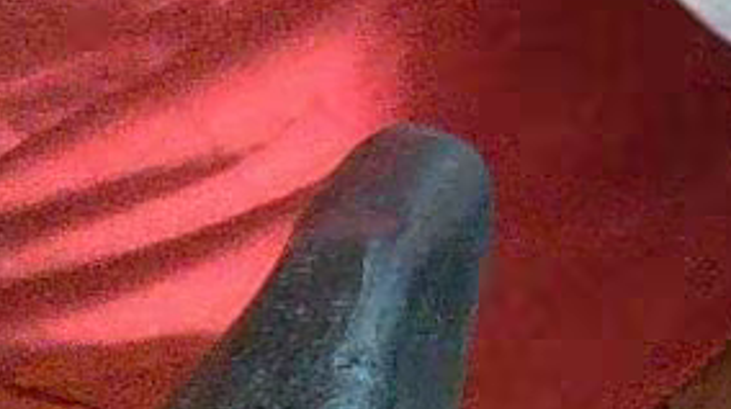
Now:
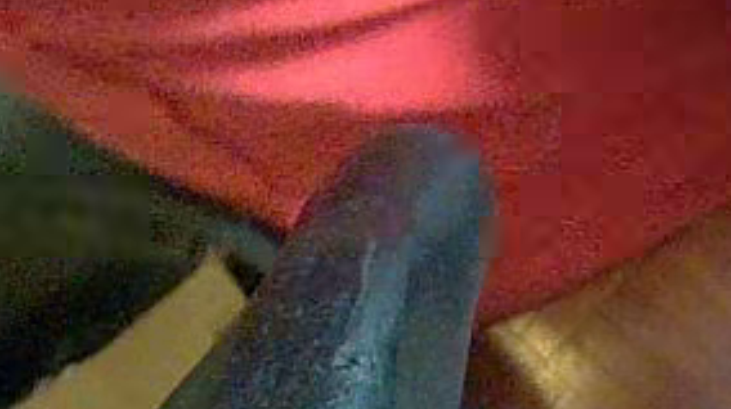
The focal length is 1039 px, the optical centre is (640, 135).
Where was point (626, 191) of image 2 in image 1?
[584, 376]
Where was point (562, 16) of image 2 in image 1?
hidden
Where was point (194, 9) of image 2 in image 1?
out of view
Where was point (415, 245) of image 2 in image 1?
on the gripper
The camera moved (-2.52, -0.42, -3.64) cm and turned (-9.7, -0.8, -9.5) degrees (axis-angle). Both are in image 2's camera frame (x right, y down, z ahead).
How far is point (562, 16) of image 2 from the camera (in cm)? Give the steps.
Match in image 1: hidden, so can't triangulate
Depth ≈ 36.1 cm
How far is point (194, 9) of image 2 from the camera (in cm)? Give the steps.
Match in image 1: out of view, so can't triangulate
Depth ≈ 24.4 cm
